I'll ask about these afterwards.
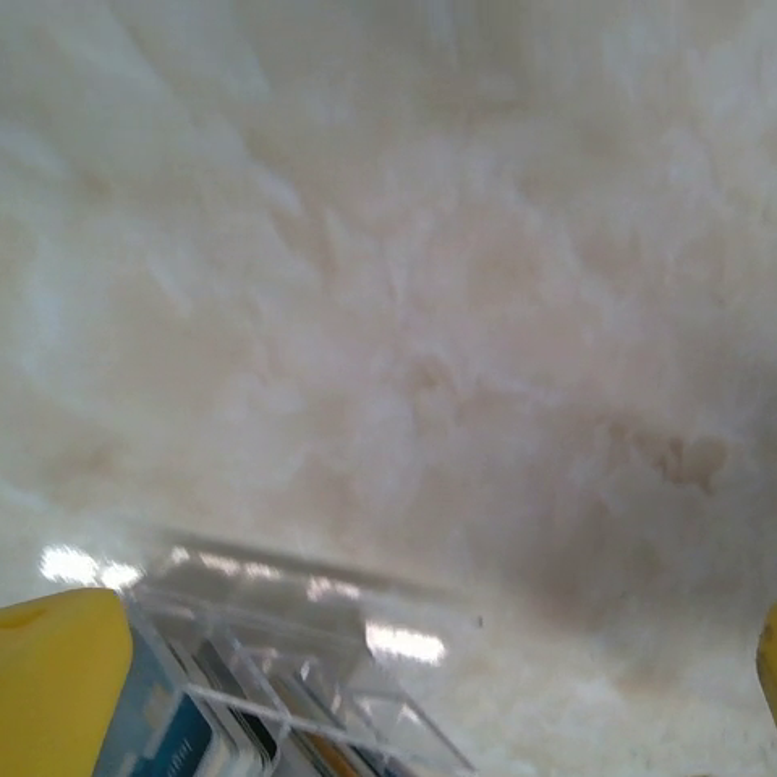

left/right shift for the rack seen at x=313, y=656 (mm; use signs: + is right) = -50
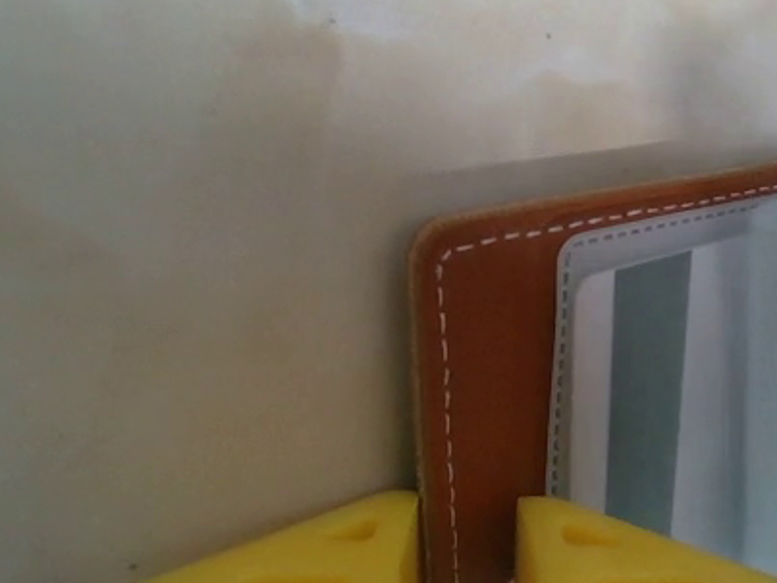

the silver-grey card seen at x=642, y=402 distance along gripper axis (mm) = 13
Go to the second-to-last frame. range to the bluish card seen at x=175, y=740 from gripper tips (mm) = 136
